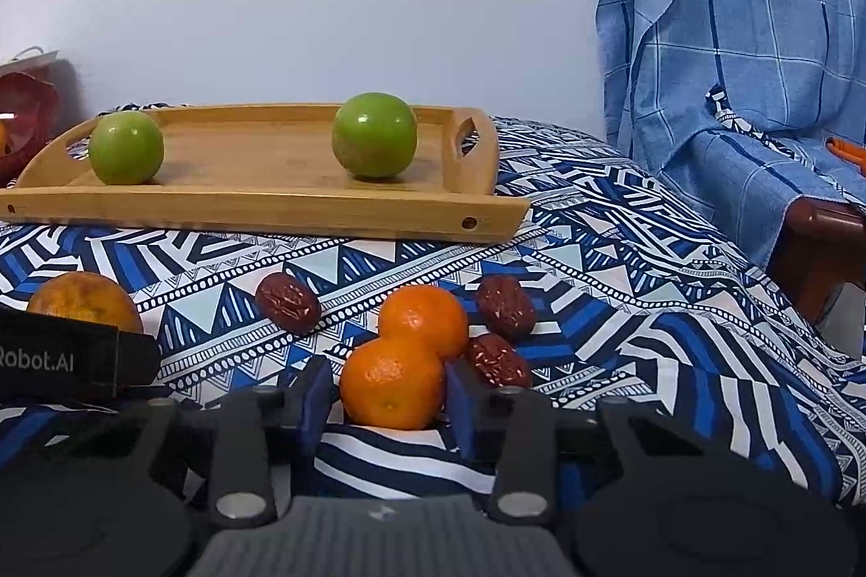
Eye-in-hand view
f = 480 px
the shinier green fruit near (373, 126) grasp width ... 0.06 m
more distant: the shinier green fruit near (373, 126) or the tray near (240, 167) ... The tray
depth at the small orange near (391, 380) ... 0.13 m
